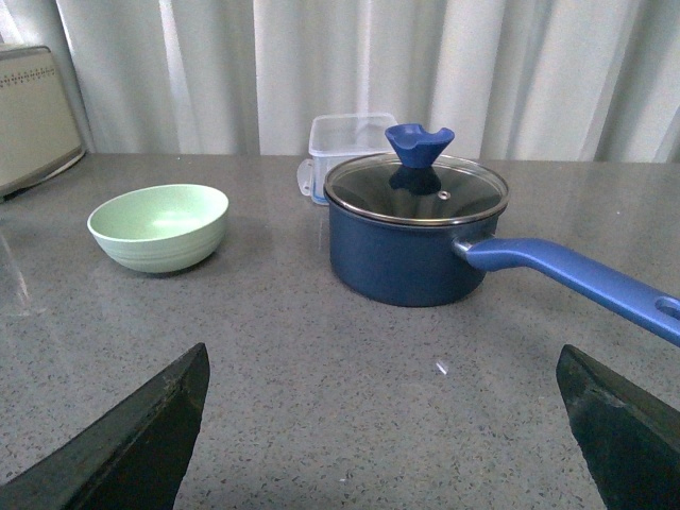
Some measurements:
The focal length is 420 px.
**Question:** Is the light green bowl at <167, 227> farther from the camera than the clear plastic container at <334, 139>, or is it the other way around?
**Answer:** the clear plastic container

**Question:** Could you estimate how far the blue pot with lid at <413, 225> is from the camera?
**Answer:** 0.336 m

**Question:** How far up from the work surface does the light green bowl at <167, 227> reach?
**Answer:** 0.056 m

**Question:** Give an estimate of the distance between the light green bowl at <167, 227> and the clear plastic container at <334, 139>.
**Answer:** 0.360 m

